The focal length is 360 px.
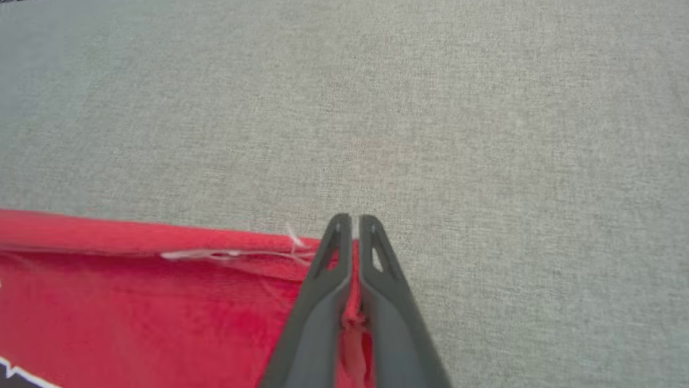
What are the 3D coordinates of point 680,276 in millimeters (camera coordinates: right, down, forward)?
(144, 35, 148)

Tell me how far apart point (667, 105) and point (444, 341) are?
0.178 metres

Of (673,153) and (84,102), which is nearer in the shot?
(673,153)

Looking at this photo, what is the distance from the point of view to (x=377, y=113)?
20.6cm

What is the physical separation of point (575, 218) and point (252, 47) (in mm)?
225

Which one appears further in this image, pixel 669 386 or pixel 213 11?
pixel 213 11

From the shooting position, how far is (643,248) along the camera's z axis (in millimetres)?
155

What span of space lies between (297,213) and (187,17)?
8.37 inches

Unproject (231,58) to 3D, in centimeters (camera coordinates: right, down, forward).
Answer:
(-7.9, -9.5, 24.7)

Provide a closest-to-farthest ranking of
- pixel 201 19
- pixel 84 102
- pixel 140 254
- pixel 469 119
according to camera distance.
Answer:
pixel 140 254, pixel 469 119, pixel 84 102, pixel 201 19

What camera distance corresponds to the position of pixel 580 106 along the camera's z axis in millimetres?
194

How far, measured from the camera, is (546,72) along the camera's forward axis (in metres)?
0.208

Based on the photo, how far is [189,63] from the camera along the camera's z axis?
25.0 centimetres

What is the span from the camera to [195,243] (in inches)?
6.66

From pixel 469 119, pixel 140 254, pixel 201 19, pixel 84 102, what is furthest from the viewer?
pixel 201 19

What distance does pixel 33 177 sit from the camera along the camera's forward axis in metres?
0.219

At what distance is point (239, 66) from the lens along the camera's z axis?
0.792ft

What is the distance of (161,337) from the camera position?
0.159m

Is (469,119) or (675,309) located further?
(469,119)

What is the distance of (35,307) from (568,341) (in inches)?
9.80

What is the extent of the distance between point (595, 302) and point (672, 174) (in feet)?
0.265

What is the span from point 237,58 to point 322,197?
13.1 centimetres

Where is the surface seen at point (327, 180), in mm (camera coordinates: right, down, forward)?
(-9, -7, 188)
